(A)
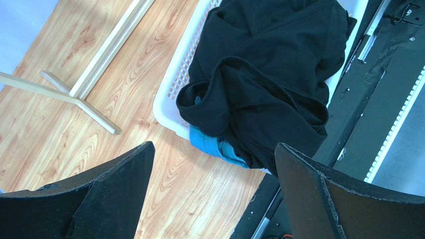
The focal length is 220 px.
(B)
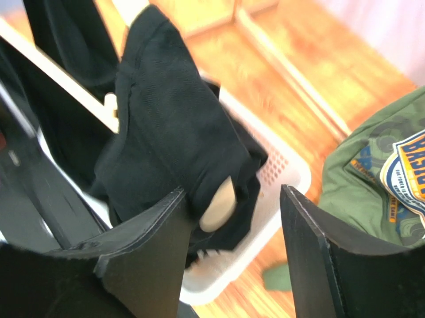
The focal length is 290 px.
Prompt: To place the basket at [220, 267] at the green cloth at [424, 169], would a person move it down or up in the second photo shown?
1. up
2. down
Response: 1

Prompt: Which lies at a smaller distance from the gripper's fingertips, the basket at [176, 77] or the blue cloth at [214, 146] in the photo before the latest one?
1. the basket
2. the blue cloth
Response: 2

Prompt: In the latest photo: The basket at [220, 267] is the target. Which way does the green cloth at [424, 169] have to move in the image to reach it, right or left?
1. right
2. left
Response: 2

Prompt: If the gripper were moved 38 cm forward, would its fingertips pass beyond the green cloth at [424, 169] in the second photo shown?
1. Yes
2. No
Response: 1

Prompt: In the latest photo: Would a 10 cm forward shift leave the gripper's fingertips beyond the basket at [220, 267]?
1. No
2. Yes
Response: 2

